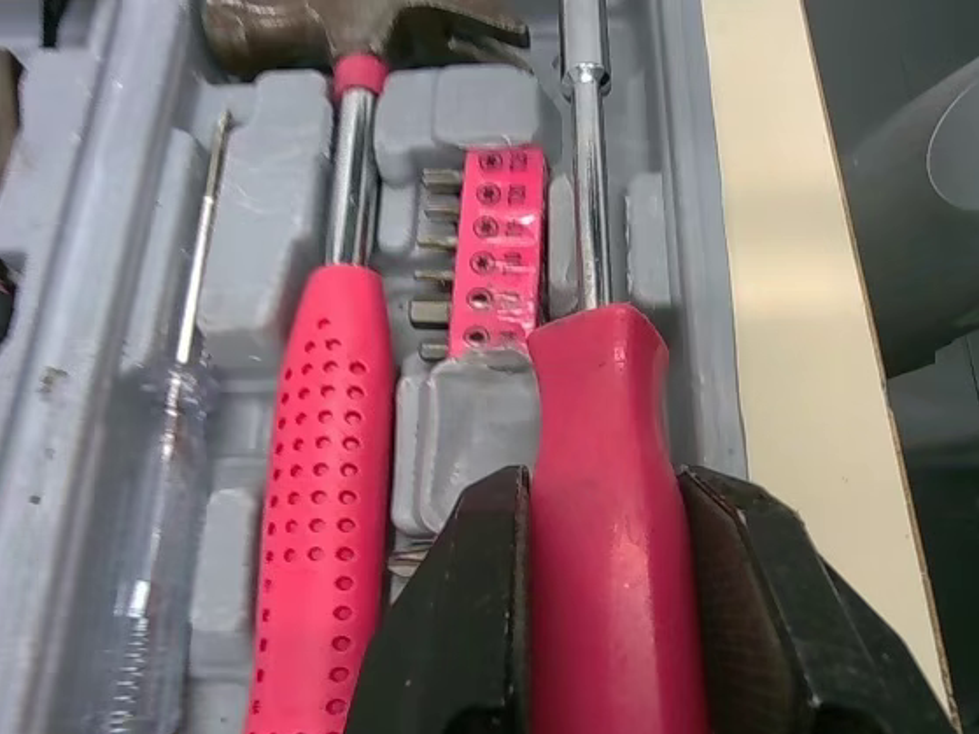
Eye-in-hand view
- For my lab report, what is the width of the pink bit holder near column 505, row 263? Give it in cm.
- about 1.7 cm
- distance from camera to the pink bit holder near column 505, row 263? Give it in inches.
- about 5.1 in
